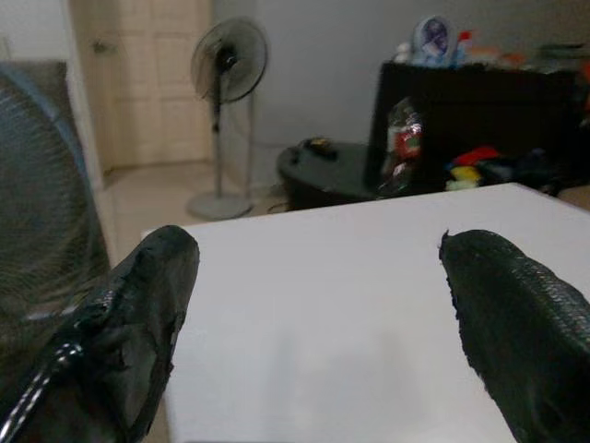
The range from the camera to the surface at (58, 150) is 525 mm.
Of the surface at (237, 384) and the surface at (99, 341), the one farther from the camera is the surface at (237, 384).
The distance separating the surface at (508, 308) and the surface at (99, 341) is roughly 73 mm.
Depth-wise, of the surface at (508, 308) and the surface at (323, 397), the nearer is the surface at (508, 308).
